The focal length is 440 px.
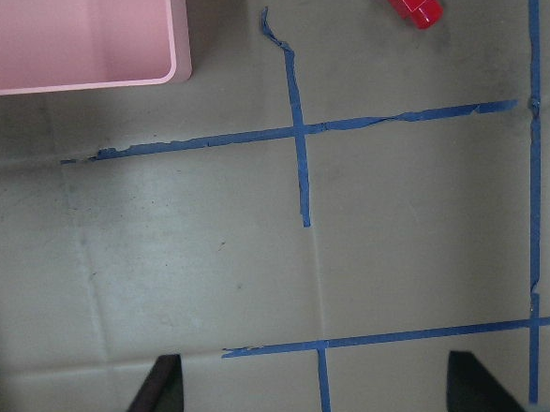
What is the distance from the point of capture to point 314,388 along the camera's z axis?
50.3 cm

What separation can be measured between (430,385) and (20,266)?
0.481 metres

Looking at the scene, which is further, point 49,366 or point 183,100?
point 49,366

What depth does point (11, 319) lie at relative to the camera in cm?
49.7

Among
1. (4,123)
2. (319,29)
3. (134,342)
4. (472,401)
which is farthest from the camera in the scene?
(134,342)

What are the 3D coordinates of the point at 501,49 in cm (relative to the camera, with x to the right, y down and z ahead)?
(22.2, -15.4, 42.2)

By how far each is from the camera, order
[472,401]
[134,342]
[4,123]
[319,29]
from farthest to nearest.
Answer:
1. [134,342]
2. [4,123]
3. [319,29]
4. [472,401]

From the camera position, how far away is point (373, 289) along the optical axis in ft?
1.564

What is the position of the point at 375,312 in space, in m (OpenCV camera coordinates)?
(0.111, 0.118, 0.482)

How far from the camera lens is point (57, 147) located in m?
0.454

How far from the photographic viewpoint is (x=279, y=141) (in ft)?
1.465

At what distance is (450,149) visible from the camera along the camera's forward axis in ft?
1.454

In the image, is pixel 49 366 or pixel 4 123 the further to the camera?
pixel 49 366

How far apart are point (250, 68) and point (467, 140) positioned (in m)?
0.231

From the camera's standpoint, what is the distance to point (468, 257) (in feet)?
1.531

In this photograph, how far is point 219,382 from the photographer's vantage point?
505mm

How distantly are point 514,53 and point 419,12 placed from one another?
111mm

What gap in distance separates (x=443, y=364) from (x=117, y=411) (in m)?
0.384

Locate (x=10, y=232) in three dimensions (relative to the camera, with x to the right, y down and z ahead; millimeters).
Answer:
(-287, 29, 475)

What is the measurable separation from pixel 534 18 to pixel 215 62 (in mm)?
312

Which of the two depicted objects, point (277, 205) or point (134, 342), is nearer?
point (277, 205)

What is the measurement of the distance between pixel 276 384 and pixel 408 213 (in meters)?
0.246

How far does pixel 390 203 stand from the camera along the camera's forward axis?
457mm
